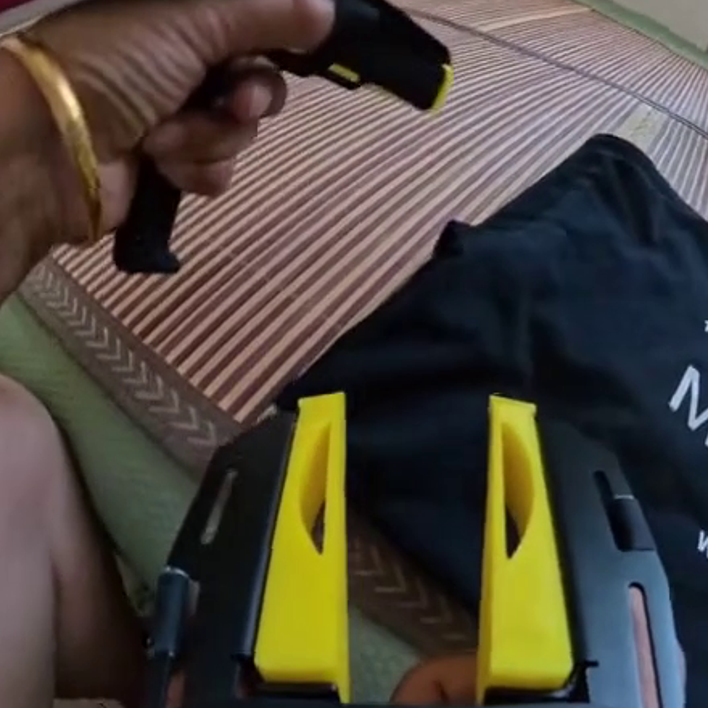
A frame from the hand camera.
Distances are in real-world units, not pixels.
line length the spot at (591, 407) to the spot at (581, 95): 49.4 centimetres.
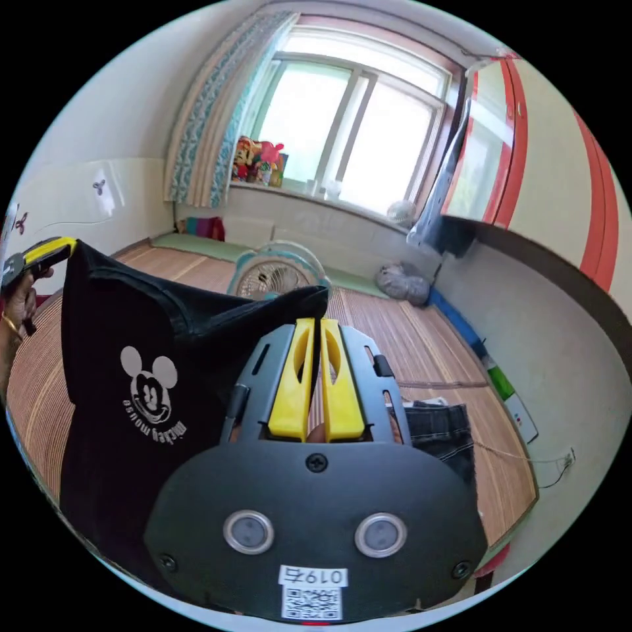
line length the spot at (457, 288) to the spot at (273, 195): 162.5 centimetres.
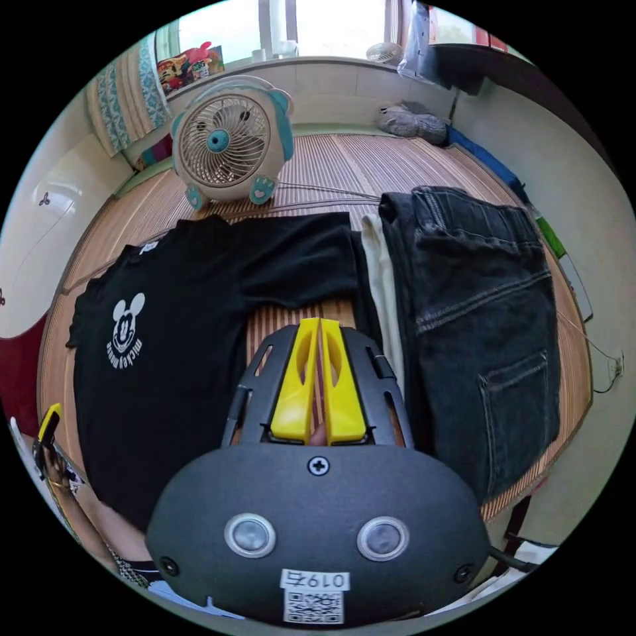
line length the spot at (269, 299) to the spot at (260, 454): 24.6 centimetres.
